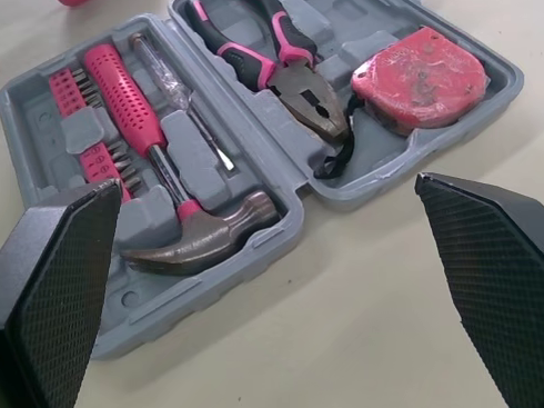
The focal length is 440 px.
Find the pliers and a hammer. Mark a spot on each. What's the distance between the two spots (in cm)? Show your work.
Pliers: pixel (306, 95), depth ≈ 23.7 cm
Hammer: pixel (210, 239), depth ≈ 19.7 cm
Gap across the image ≈ 8.7 cm
Depth gap = 23.7 − 19.7 = 4.0 cm
Total distance = √(gap across the image² + depth gap²) = √(8.7² + 4.0²) = 9.6 cm
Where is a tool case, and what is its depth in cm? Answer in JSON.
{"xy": [361, 11], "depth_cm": 27.3}
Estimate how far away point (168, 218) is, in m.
0.21
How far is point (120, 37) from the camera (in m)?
0.30
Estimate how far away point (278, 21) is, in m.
0.27
